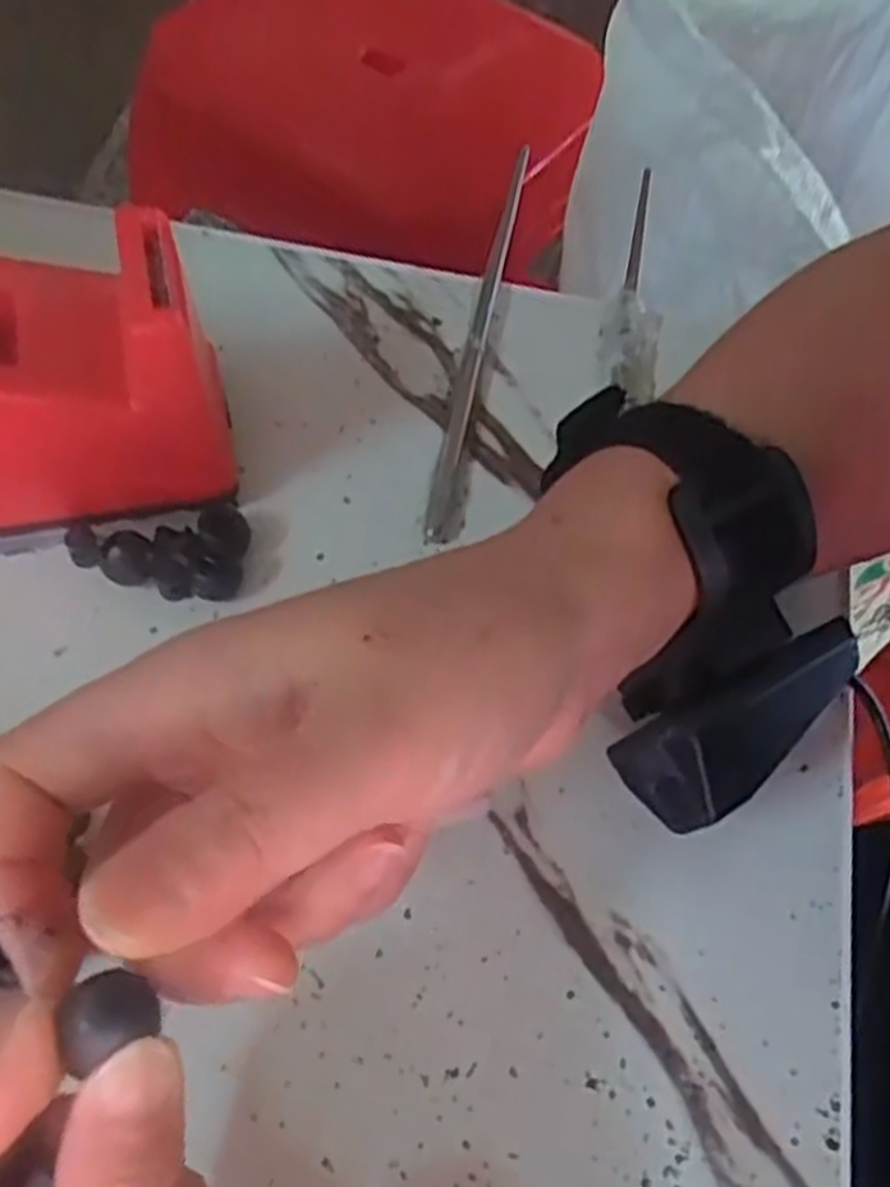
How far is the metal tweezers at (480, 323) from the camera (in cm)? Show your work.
Opposite edges: (520, 150), (445, 542)
True size parallel to the image plane ≈ 13.4 cm
Size in the image = √((520 − 445)² + (542 − 150)²) = 399 px
Focal length ≈ 1020 px
Distance from the camera = focal length × true size / size in the image = 1020 × 13.4 / 399 = 34.3 cm
